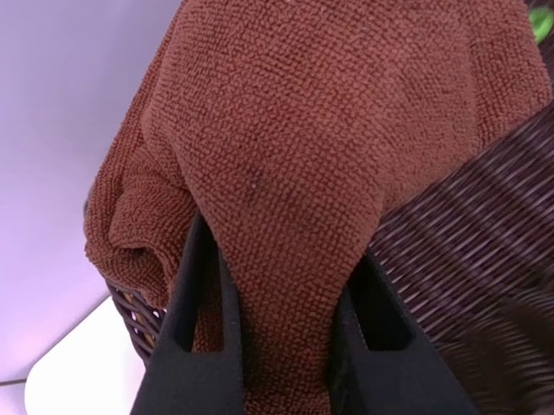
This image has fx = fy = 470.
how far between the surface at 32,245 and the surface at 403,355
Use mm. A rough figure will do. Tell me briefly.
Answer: Straight line: 260mm.
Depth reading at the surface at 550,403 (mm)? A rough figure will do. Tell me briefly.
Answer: Its depth is about 143mm.
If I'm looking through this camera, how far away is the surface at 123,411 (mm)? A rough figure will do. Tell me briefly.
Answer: About 335mm.
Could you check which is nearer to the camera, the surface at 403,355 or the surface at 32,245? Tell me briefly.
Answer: It looks like the surface at 403,355 is nearer.
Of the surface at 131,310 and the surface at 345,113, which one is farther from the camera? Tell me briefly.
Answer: That's the surface at 131,310.
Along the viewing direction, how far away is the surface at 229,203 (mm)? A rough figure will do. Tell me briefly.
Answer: 95mm or so.
